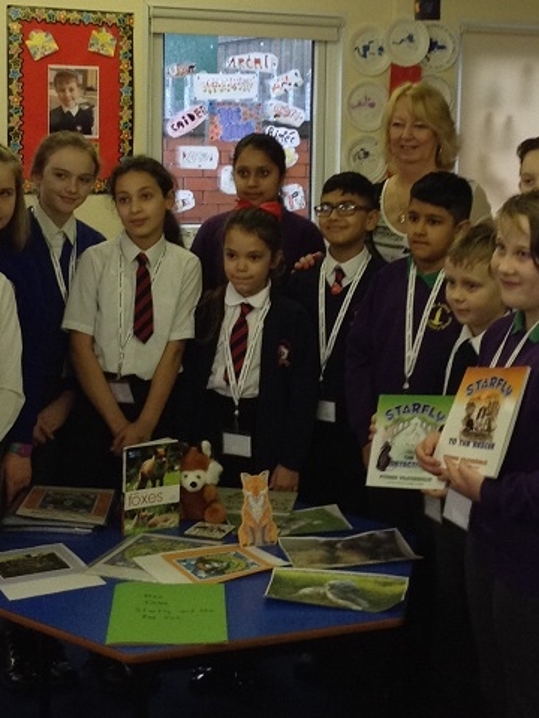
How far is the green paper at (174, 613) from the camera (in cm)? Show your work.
Endpoints: (109, 614), (227, 614)
Real size ≈ 24.4 cm
Size in the image = 227 - 109 = 118 px
Focal length ≈ 1010 px
Distance = focal length × real size / size in the image = 1010 × 24.4 / 118 = 208.8 cm
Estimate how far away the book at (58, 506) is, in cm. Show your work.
Endpoints: (20, 502), (110, 507)
Real size ≈ 24.6 cm
Size in the image = √((110 - 20)² + (507 - 502)²) = 90 px
Distance = focal length × real size / size in the image = 1010 × 24.6 / 90 = 276.1 cm
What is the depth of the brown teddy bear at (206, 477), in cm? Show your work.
Endpoints: (204, 440), (211, 523)
Real size ≈ 22.3 cm
Size in the image = √((211 - 204)² + (523 - 440)²) = 83 px
Distance = focal length × real size / size in the image = 1010 × 22.3 / 83 = 271.4 cm
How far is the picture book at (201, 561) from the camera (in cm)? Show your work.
Endpoints: (144, 571), (282, 560)
Real size ≈ 32.8 cm
Size in the image = √((282 - 144)² + (571 - 560)²) = 138 px
Distance = focal length × real size / size in the image = 1010 × 32.8 / 138 = 240.1 cm
